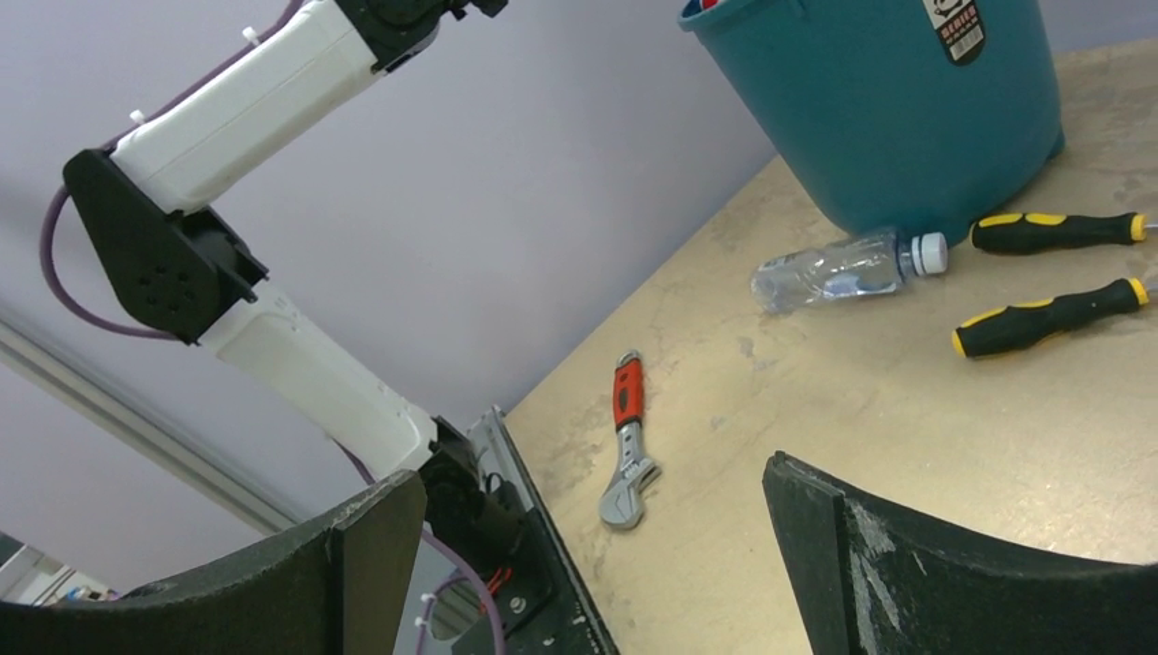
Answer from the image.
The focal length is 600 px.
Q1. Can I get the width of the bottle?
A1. approx. 0.049 metres

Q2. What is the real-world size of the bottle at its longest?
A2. approx. 0.167 metres

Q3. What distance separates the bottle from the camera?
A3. approx. 0.483 metres

